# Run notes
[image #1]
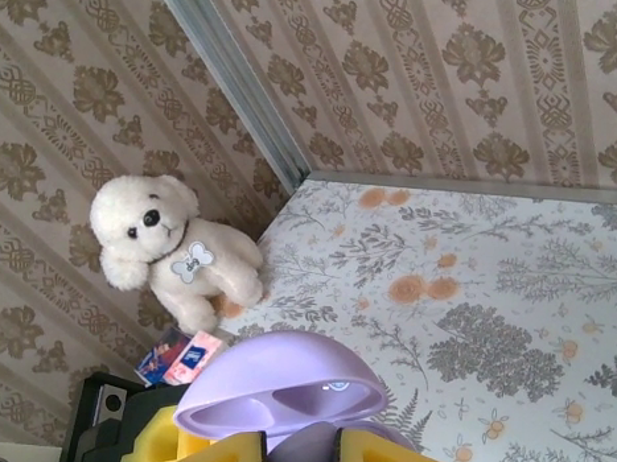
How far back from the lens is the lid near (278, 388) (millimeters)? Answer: 99
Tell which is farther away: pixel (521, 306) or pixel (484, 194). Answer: pixel (484, 194)
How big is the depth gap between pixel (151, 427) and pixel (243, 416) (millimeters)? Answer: 27
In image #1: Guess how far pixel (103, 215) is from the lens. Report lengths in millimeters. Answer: 618
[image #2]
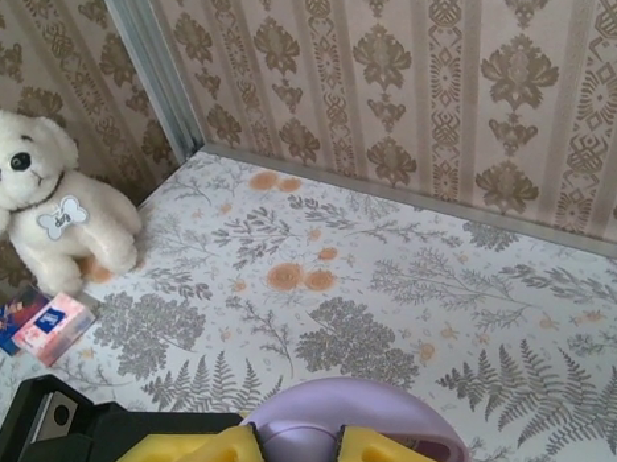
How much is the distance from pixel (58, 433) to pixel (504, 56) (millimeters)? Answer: 478
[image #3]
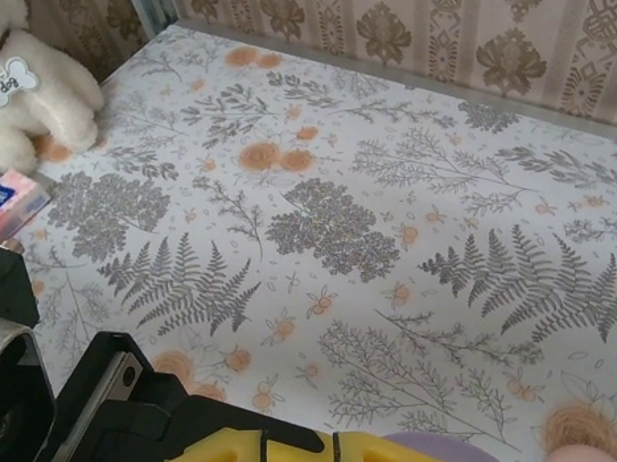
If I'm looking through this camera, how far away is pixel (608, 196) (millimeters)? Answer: 433
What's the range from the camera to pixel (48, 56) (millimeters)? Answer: 559
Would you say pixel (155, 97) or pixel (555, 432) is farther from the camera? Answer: pixel (155, 97)
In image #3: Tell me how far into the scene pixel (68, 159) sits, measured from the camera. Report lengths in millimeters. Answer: 577
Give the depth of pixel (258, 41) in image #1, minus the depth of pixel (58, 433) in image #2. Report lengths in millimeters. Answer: 581
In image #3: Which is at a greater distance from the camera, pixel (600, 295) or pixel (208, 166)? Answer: pixel (208, 166)
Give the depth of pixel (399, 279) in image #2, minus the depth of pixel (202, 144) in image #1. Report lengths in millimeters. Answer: -224
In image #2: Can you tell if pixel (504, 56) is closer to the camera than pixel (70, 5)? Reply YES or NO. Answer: YES
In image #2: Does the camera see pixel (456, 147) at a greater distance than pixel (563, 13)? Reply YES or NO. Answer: YES
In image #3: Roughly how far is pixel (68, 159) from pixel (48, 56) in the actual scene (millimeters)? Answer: 111
